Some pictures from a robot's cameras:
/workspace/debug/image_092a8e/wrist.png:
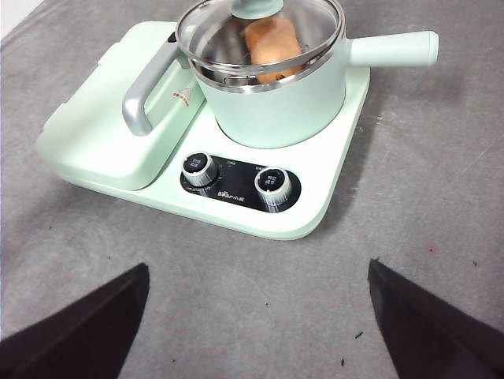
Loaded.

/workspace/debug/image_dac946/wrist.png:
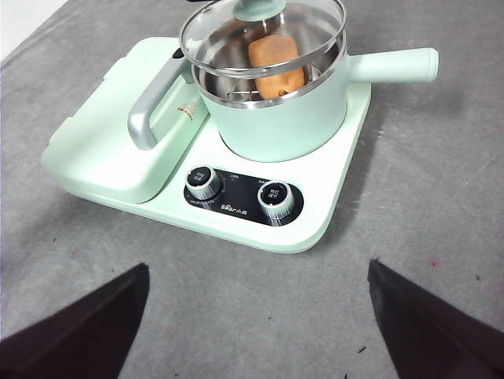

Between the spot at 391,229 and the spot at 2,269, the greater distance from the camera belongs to the spot at 2,269.
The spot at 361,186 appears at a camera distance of 40.3 centimeters.
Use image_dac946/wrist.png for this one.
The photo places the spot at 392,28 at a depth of 55.0 centimeters.
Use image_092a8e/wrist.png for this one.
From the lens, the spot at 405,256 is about 33.9 centimeters away.
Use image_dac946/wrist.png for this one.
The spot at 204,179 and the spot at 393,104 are 26.8 centimeters apart.
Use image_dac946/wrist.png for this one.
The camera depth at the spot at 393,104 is 46.1 centimeters.
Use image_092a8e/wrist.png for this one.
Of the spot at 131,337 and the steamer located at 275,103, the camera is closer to the spot at 131,337.
